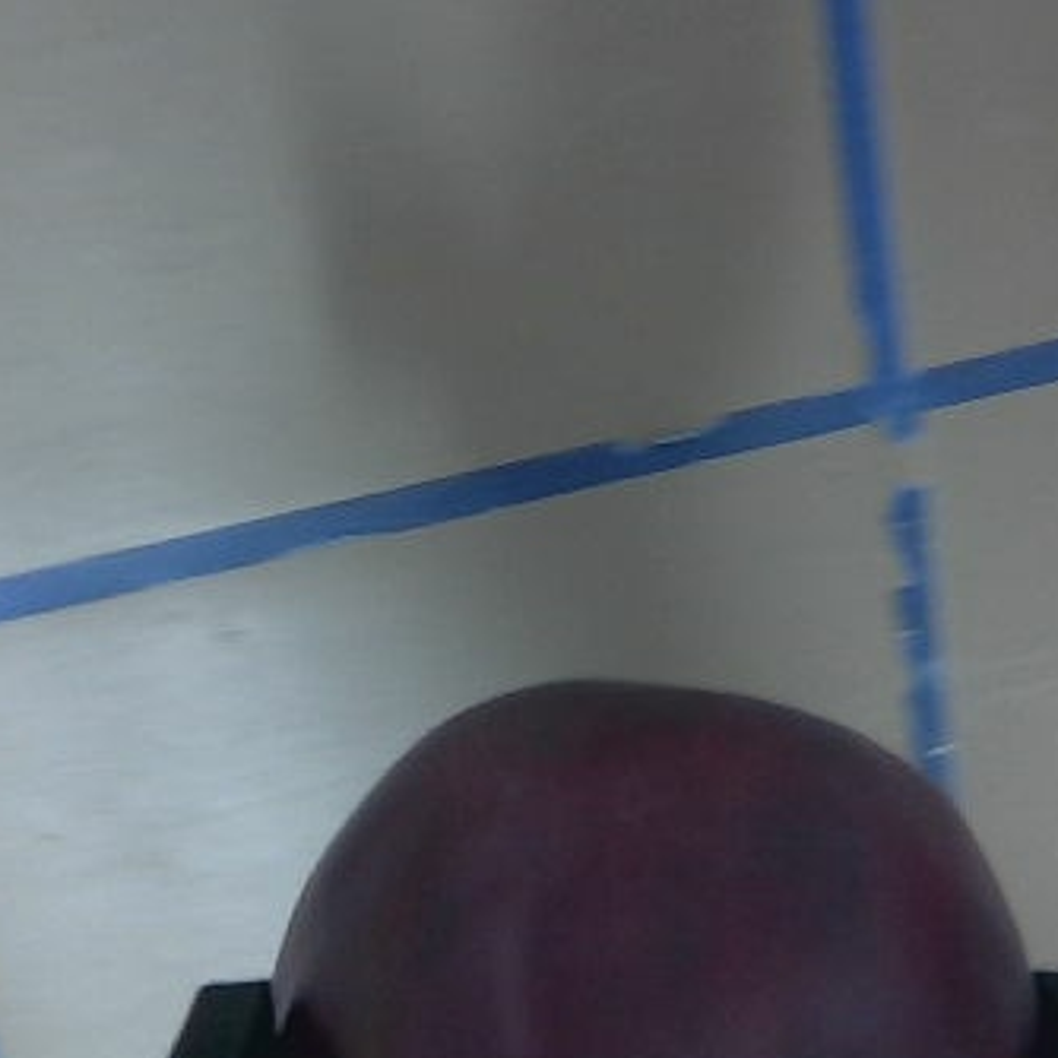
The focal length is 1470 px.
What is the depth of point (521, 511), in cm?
33.5
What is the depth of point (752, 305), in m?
0.329
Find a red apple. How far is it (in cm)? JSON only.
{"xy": [654, 974], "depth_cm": 12.5}
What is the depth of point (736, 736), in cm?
14.5
